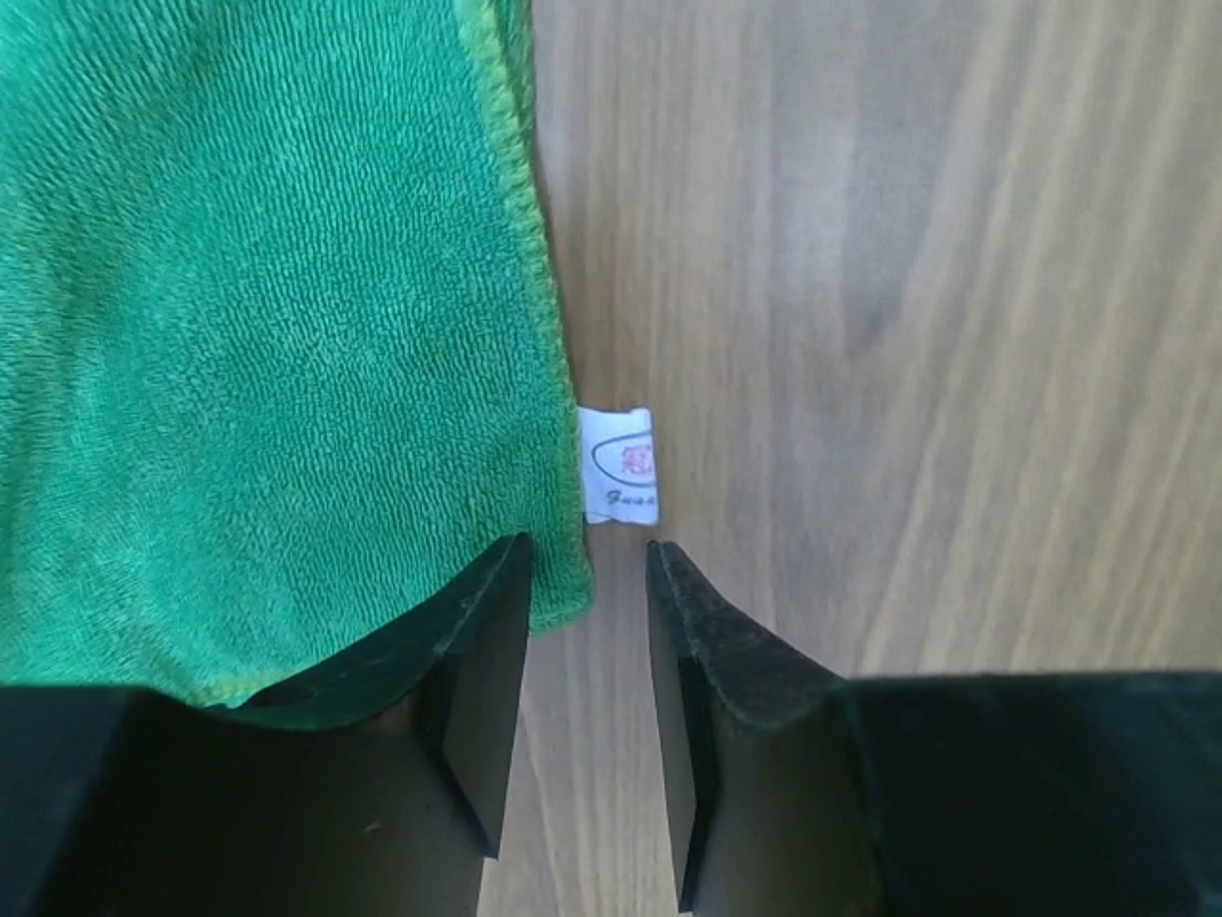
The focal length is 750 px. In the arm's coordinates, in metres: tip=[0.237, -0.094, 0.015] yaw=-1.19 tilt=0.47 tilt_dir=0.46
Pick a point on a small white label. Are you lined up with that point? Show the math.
Small white label: pixel (619, 463)
Where the gripper would land: (588, 539)
Error right in the picture ≈ 0.007 m
Error up in the picture ≈ 0.017 m
Picture right, in the arm's axes = (cos(yaw), sin(yaw)) = (cos(-1.19), sin(-1.19)) = (0.372, -0.928)
Picture up, in the arm's axes = (-sin(yaw), cos(yaw)) = (0.928, 0.372)
Move = error right × picture right + error up × picture up = 0.007 × (0.372, -0.928) + 0.017 × (0.928, 0.372) = (0.018, 0.000) m
Target = tip + move = (0.237, -0.094) + (0.018, 0.000) = (0.255, -0.094) m
Distance to move = √(0.018² + 0.000²) = 0.018 m
Lined up (within 0.02 m)? 0.018 < 0.02, so yes
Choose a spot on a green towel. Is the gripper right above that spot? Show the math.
Green towel: pixel (249, 325)
Where the gripper would land: (588, 539)
Error right in the picture ≈ -0.061 m
Error up in the picture ≈ 0.045 m
Picture right, in the arm's axes = (cos(yaw), sin(yaw)) = (cos(-1.19), sin(-1.19)) = (0.372, -0.928)
Picture up, in the arm's axes = (-sin(yaw), cos(yaw)) = (0.928, 0.372)
Move = error right × picture right + error up × picture up = -0.061 × (0.372, -0.928) + 0.045 × (0.928, 0.372) = (0.019, 0.073) m
Target = tip + move = (0.237, -0.094) + (0.019, 0.073) = (0.256, -0.021) m
Distance to move = √(0.019² + 0.073²) = 0.075 m
Lined up (within 0.02 m)? 0.075 ≥ 0.02, so no
